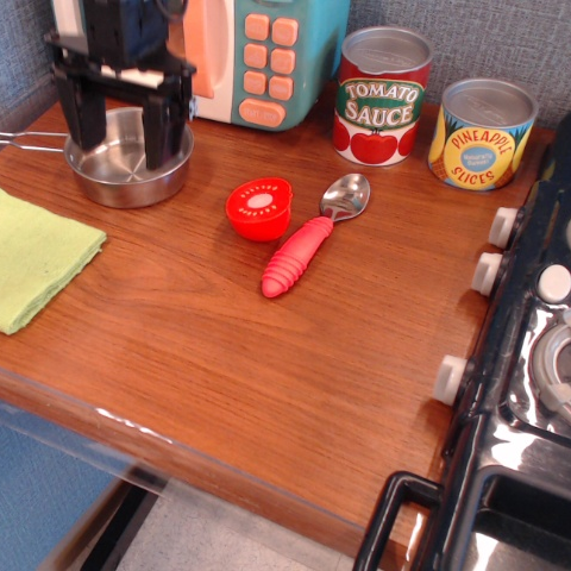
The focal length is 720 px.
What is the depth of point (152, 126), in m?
0.425
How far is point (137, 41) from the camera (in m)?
0.415
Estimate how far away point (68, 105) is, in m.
0.449
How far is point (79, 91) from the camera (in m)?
0.442
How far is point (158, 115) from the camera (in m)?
0.419
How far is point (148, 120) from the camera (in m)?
0.425
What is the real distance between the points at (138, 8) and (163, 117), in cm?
6.1
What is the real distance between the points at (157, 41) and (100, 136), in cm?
7.8
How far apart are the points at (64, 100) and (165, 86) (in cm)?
7.2
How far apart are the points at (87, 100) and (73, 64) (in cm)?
2.4
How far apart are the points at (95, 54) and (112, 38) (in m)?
0.017
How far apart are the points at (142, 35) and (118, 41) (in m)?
0.018
